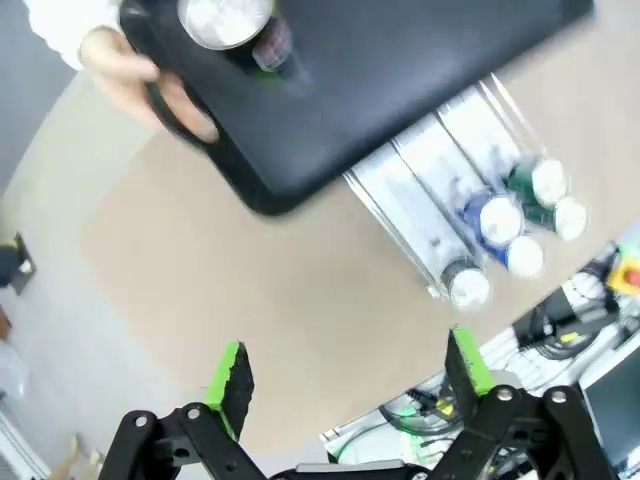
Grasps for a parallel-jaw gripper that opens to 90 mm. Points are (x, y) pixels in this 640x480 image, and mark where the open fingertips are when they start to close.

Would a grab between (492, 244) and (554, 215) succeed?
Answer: No

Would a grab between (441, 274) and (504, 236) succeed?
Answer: No

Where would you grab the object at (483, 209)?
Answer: [[477, 254], [529, 214]]

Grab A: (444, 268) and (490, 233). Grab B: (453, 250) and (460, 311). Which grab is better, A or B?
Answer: B

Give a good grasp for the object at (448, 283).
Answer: [[440, 298], [485, 263]]

